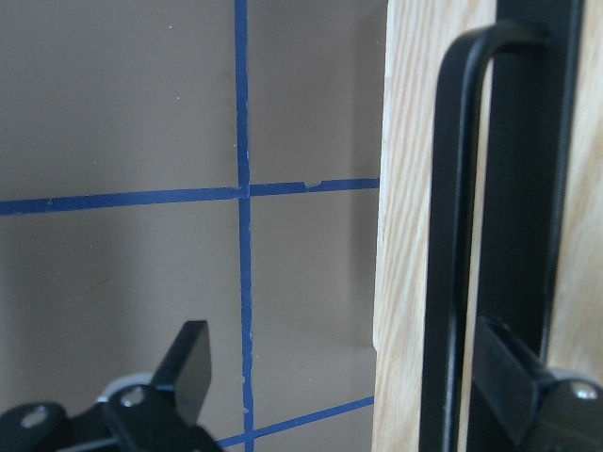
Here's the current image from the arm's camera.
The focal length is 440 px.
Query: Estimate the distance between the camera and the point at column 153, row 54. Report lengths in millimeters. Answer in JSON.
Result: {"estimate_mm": 306}
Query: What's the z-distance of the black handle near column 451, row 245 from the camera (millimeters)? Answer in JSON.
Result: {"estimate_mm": 123}
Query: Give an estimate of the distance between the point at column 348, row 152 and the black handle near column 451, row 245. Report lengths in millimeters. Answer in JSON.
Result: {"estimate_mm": 270}
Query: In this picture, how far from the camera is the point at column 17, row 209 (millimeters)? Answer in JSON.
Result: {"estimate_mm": 297}
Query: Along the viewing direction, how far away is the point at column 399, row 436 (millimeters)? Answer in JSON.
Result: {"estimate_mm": 247}
